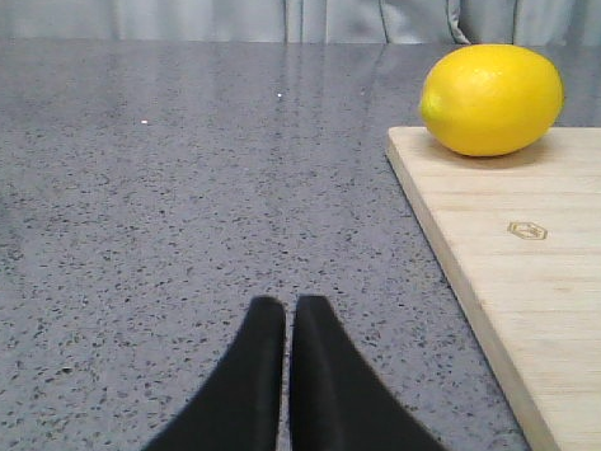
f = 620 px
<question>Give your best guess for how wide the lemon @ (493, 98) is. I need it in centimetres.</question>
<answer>7.9 centimetres</answer>
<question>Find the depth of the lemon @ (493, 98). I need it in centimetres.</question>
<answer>33.5 centimetres</answer>
